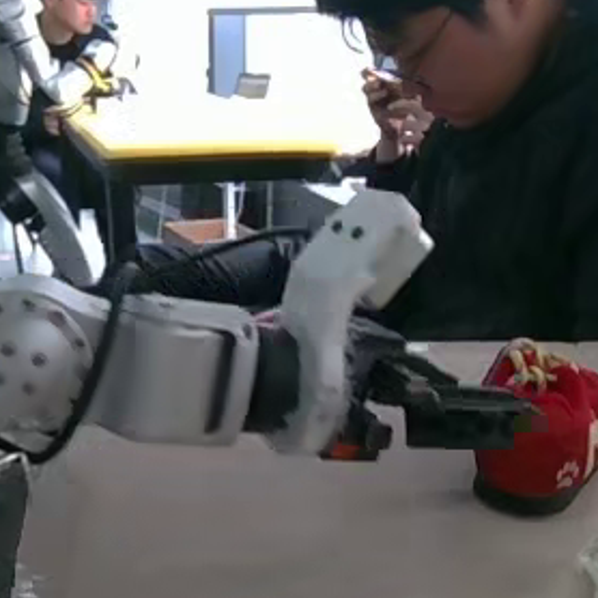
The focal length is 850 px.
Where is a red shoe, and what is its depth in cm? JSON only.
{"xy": [534, 478], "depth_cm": 42.8}
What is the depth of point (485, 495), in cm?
45.1
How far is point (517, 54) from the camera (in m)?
0.822
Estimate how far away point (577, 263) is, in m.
0.800
